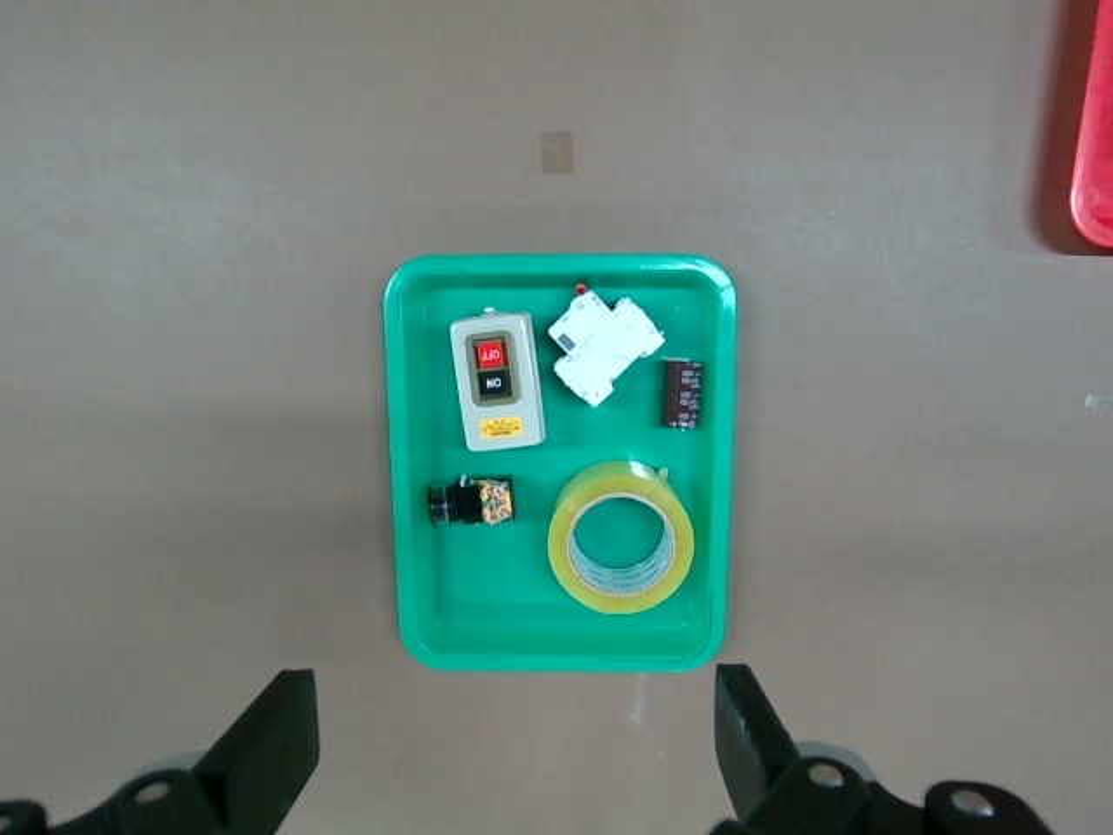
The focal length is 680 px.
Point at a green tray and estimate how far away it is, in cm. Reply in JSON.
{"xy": [409, 524], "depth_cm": 53.0}
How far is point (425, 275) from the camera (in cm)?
50.3
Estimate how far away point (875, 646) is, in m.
0.572
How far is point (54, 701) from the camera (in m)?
0.601
